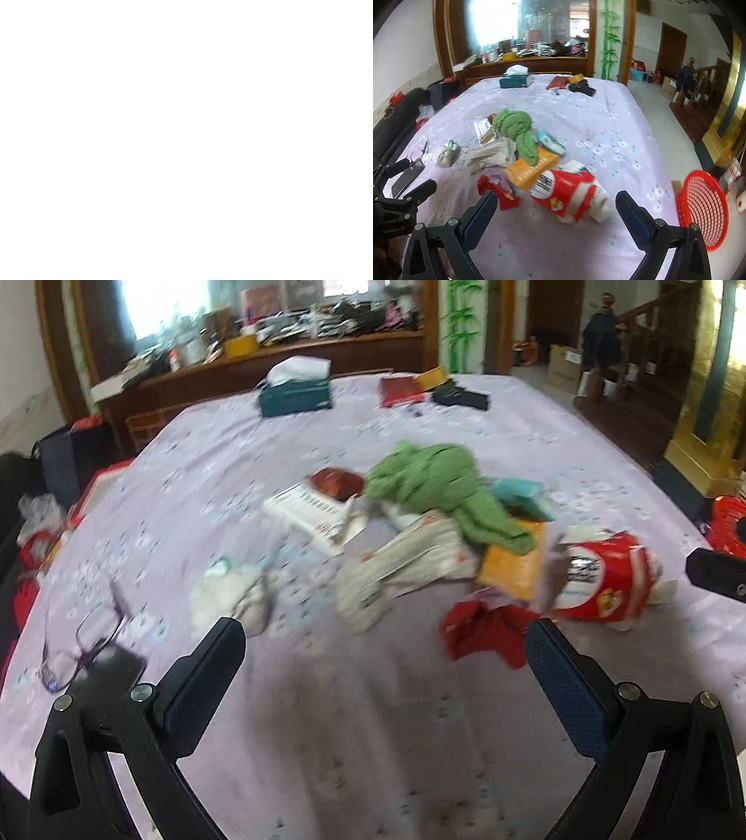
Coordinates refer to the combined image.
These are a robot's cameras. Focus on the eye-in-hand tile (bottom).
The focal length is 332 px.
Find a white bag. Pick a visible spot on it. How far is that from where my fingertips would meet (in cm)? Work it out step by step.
Where the fingertips would meet: at (385, 610), depth ≈ 13.1 cm
White bag: at (404, 569), depth ≈ 26.0 cm
Forward = object depth − fingertip depth = 26.0 − 13.1 = 12.9 cm
Right of the fingertips ≈ 1.5 cm
Down from the fingertips ≈ 0.2 cm
Distance = √(forward² + right² + down²) = √(12.9² + 1.5² + 0.2²) = 13.0 cm
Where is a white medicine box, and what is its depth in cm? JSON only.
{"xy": [313, 511], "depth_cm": 34.8}
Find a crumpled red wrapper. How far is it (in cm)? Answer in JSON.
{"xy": [485, 629], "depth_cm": 20.7}
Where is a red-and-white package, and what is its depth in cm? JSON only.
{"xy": [604, 581], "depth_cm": 22.3}
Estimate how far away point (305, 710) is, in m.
0.20
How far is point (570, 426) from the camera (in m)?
0.53
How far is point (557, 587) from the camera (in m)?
0.27
